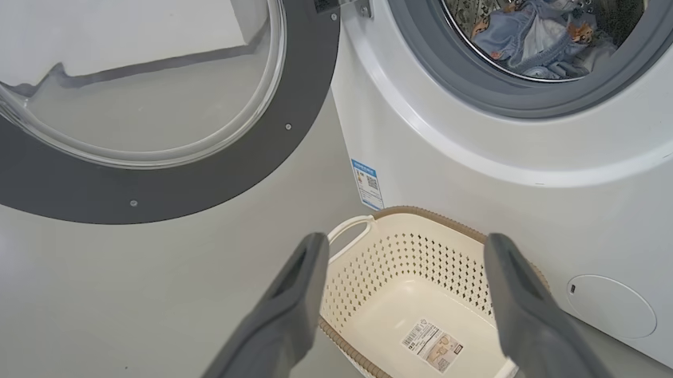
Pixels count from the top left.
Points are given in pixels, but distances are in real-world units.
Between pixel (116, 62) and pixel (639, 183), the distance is 482 mm.
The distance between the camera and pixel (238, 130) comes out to 469 mm.
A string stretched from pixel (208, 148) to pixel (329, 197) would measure 386 mm.
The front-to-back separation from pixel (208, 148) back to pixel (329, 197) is 358 mm.
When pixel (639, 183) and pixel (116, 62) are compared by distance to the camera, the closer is pixel (639, 183).
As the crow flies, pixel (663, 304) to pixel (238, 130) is 497 mm.
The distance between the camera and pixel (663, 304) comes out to 357 mm.
